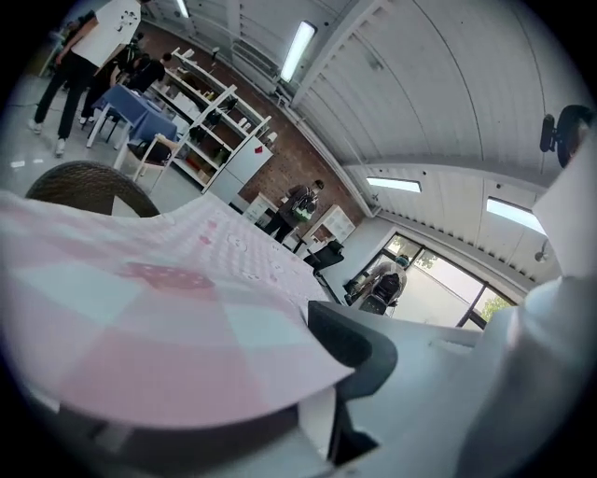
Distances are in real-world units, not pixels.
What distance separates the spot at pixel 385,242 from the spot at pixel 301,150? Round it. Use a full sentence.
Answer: The segment joining the spot at pixel 385,242 and the spot at pixel 301,150 has a length of 317 cm.
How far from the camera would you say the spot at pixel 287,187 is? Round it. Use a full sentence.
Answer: The spot at pixel 287,187 has a depth from the camera of 325 cm.
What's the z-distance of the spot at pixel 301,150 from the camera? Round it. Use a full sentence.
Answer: From the viewpoint of this photo, the spot at pixel 301,150 is 299 cm away.
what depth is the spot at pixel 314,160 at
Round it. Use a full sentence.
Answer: The picture puts the spot at pixel 314,160 at a depth of 318 cm.
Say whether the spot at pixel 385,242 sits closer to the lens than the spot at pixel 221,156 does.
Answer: no
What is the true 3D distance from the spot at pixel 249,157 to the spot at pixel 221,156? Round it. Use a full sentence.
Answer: The estimated distance from the spot at pixel 221,156 to the spot at pixel 249,157 is 51 cm.
